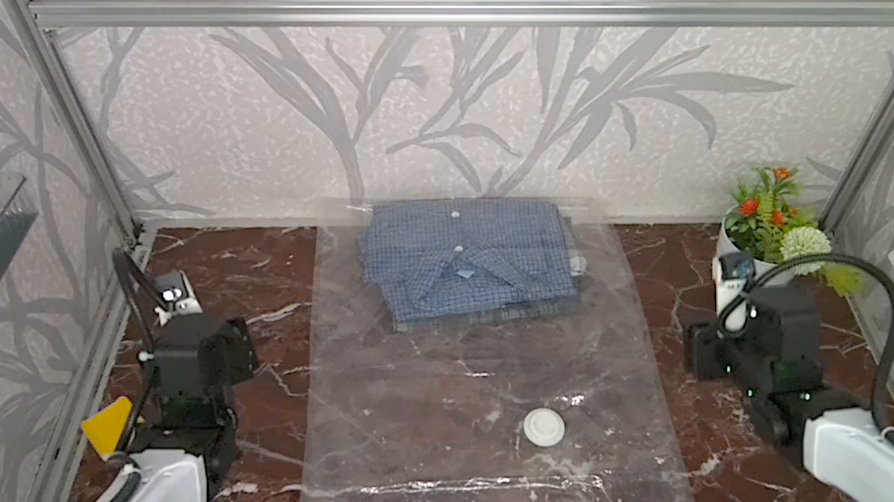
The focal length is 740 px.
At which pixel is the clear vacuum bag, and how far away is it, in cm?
(486, 441), 98.0 cm
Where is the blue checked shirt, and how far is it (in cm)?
(429, 259), 111.9 cm
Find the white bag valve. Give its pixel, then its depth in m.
(543, 426), 0.975 m
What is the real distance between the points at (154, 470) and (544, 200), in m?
0.793
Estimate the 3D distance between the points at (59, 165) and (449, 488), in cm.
72.8
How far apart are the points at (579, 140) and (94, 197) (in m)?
0.772
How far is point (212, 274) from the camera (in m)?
1.170
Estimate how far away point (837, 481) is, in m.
0.608
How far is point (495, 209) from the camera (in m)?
1.194
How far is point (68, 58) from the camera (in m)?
1.021
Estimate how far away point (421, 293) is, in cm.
108.6
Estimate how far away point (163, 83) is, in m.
1.060
